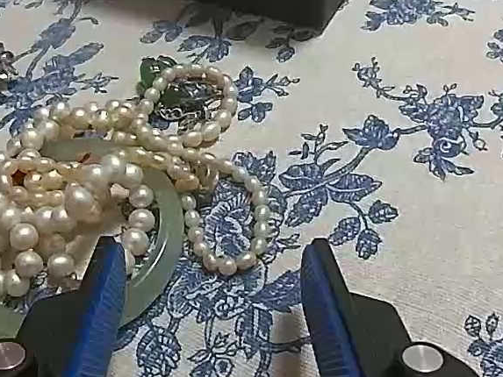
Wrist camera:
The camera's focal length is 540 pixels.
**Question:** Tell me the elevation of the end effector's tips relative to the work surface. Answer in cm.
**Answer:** approximately 1.5 cm

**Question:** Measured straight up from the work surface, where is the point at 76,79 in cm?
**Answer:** approximately 0.0 cm

